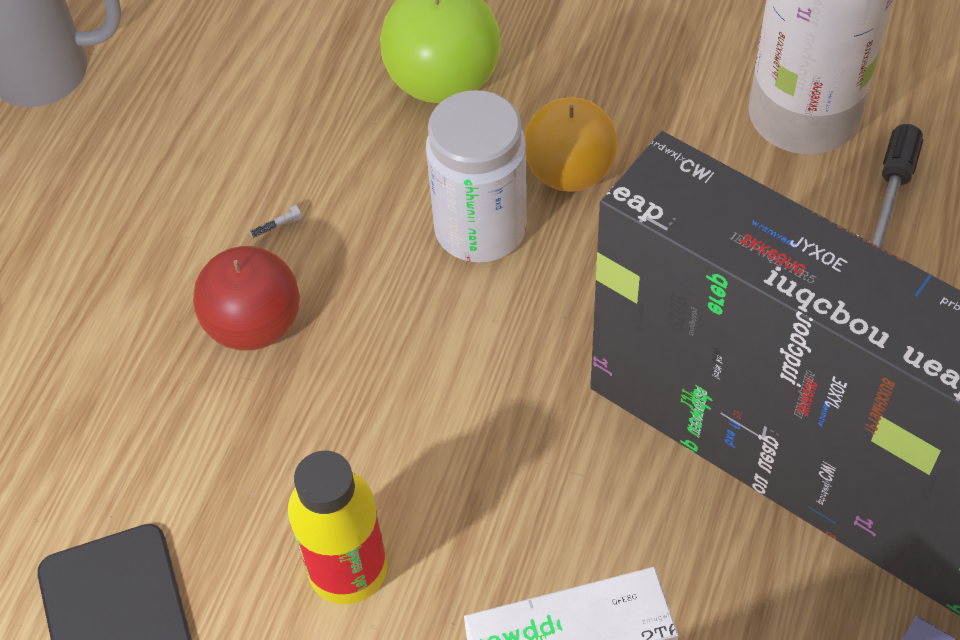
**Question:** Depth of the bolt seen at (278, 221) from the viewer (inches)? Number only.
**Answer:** 39.8

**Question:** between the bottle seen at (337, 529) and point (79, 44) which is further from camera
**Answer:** point (79, 44)

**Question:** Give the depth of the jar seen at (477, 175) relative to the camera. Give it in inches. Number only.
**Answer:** 36.2

